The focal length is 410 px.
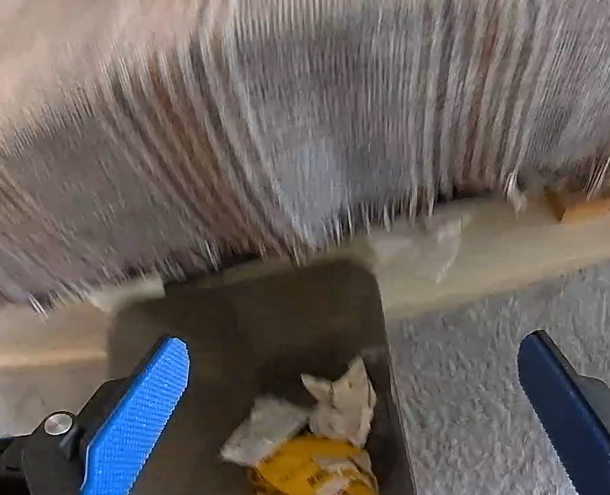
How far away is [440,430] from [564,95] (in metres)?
0.355

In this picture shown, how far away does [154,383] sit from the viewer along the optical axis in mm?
91

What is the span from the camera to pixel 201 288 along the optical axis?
288 millimetres

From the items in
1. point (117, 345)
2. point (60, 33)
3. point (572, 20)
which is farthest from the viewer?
point (117, 345)

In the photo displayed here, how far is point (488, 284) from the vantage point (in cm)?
42.0

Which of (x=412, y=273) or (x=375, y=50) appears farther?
(x=412, y=273)

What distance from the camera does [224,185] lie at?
0.182m

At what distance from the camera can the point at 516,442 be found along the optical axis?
358 millimetres

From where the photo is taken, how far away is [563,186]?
0.212 metres

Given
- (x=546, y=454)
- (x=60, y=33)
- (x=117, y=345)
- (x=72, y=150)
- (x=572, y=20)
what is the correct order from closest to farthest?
(x=572, y=20)
(x=72, y=150)
(x=60, y=33)
(x=117, y=345)
(x=546, y=454)

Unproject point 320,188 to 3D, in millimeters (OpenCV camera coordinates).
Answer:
(7, -28, 193)

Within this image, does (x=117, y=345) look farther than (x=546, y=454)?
No

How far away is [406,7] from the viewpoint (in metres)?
0.116

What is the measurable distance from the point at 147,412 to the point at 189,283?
19.4cm

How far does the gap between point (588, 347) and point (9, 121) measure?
53.5 centimetres

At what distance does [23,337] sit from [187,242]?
19.72 inches

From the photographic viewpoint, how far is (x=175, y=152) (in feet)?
0.536

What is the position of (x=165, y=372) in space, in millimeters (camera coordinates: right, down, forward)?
(-36, 32, 98)

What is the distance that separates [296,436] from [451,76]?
356 millimetres

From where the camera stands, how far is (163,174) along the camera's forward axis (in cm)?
17.4

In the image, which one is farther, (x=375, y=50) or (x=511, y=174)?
(x=511, y=174)

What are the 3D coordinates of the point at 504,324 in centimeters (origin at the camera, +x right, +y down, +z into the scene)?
(21.9, 8.8, 41.5)

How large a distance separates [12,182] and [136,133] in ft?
0.252
